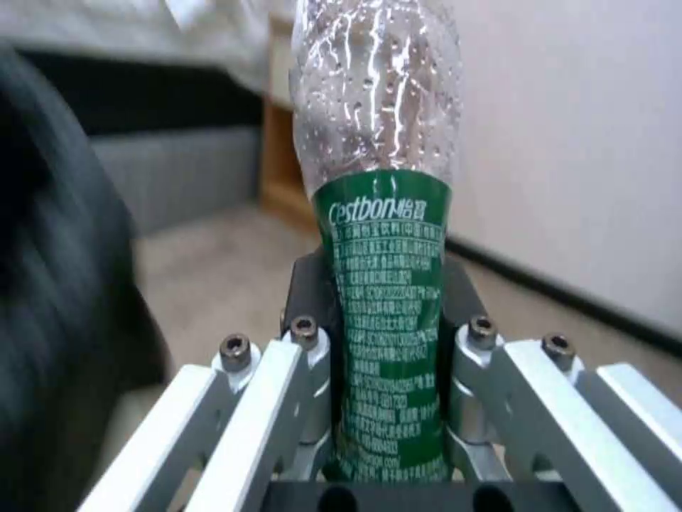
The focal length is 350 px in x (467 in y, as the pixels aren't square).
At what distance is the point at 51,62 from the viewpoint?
633 mm

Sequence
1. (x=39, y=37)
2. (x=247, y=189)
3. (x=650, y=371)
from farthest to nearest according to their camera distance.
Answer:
(x=247, y=189) > (x=650, y=371) > (x=39, y=37)

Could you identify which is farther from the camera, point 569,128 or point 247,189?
point 247,189

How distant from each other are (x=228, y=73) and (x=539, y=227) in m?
0.96

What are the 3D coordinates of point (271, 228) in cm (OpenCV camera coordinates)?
(-21.1, -6.4, 103.8)

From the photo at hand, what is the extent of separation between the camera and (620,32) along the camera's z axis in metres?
0.84

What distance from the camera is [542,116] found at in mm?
955

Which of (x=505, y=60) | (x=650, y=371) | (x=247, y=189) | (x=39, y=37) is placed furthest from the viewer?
(x=247, y=189)

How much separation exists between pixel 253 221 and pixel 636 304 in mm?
1077

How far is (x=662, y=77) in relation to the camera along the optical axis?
814mm

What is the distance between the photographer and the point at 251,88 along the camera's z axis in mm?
1058

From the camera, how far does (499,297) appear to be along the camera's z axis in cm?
97.4

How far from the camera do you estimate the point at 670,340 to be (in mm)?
890

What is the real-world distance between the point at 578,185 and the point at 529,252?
186 mm

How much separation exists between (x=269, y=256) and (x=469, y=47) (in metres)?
0.75

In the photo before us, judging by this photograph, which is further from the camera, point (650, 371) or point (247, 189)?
point (247, 189)

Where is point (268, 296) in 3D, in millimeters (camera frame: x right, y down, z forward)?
(-162, 67, 775)

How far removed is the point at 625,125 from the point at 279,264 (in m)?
0.91

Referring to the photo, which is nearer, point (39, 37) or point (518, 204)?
point (39, 37)

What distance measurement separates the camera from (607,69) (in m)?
0.86

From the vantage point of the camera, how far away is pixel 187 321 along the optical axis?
66.2 cm

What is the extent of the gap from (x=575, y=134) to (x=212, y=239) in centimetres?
99.5

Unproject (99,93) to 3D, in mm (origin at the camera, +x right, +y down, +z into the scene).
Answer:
(-509, -259, 723)
